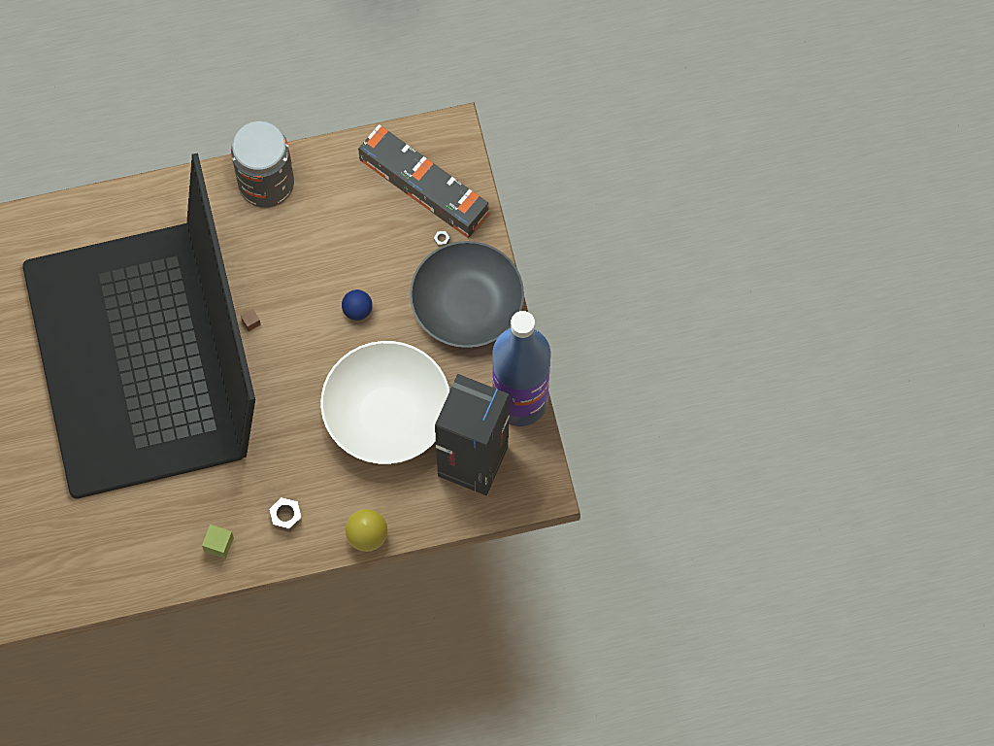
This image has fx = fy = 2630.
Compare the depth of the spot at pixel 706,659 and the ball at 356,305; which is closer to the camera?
the ball at 356,305
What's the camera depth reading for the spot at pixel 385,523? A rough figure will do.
3.5 metres
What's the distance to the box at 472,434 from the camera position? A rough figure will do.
3.4 metres
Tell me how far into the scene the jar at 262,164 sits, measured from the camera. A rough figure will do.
3.6 metres
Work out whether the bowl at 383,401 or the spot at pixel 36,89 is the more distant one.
the spot at pixel 36,89
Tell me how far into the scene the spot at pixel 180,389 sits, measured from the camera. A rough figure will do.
3.6 metres
